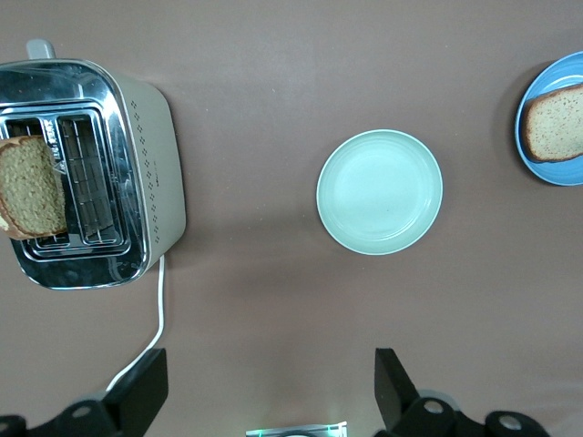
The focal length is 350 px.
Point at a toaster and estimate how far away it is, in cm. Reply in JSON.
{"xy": [104, 122], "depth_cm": 36.3}
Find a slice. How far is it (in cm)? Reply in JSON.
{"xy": [31, 190], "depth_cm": 36.6}
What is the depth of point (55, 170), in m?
0.378
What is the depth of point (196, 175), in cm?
55.8
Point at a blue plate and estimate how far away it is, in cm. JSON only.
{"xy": [566, 73], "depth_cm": 53.3}
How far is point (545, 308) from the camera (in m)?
0.631
